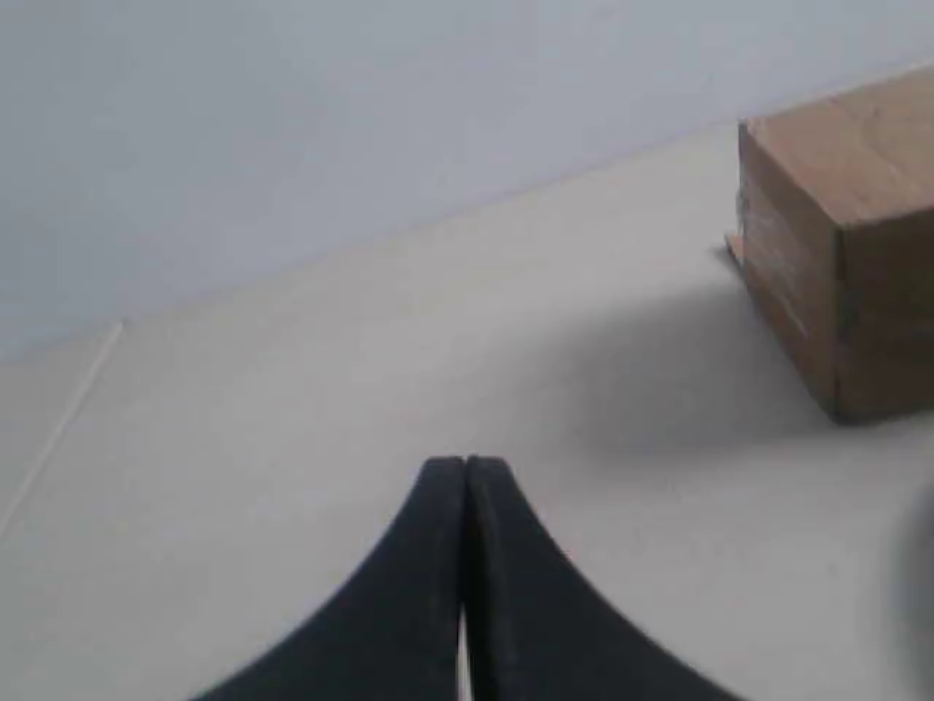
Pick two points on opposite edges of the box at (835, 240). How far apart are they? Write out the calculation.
True size ≈ 17.1 cm
Endpoints: (835, 97), (835, 418)
Size in the image = 418 - 97 = 321 px
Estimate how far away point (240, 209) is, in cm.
66.2
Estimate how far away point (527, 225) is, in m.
0.62
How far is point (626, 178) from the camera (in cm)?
63.6
